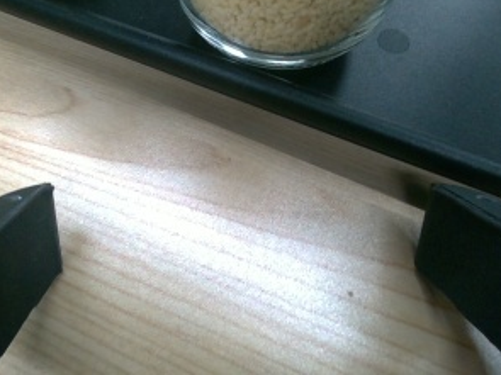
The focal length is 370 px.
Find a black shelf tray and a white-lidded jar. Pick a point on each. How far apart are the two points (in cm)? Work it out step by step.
Black shelf tray: at (444, 94), depth ≈ 10.2 cm
White-lidded jar: at (282, 17), depth ≈ 8.3 cm
Difference across the image ≈ 5.1 cm
Depth difference = 10.2 - 8.3 = 1.9 cm
Distance = sqrt(difference across the image^2 + depth difference^2) = sqrt(5.1^2 + 1.9^2) = 5.4 cm
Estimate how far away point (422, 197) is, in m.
0.103
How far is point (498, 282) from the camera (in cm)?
6.5
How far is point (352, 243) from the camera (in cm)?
9.7
